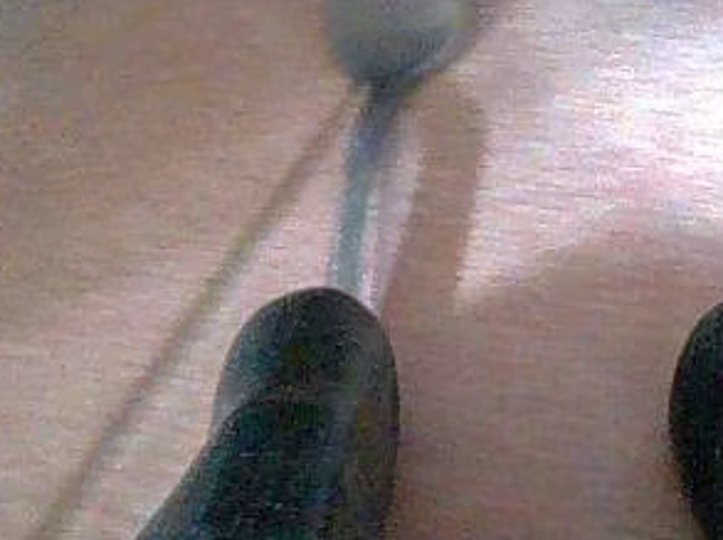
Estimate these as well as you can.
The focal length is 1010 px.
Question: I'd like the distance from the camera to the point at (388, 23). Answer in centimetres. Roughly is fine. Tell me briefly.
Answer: Roughly 15 centimeters.

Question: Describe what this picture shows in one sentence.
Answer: Two dark, rounded gripper fingers are seen over a light brownish surface, with a grey object that has a rounded end and a thin stem near the left finger.

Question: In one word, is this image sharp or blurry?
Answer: Blurry

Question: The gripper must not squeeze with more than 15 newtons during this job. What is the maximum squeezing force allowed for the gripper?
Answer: 15 newtons

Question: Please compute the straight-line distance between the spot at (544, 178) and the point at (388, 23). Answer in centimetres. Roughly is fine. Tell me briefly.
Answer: Estimated: 4 centimeters.

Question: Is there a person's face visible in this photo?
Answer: No, there isn't

